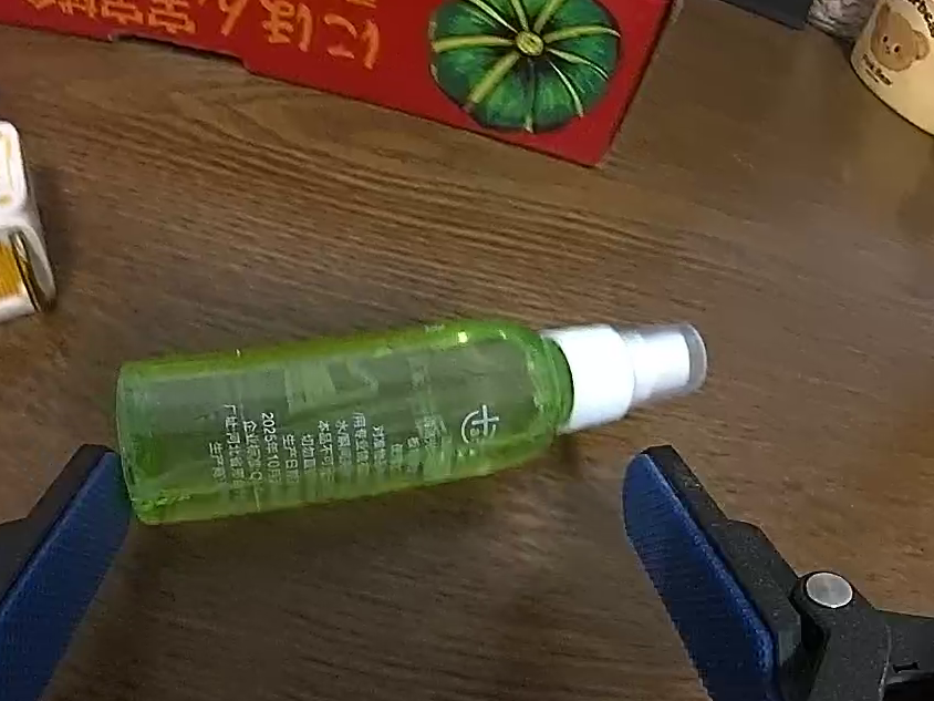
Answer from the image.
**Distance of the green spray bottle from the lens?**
about 11.2 cm

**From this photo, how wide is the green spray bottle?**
about 2.9 cm

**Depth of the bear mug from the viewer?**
about 28.4 cm

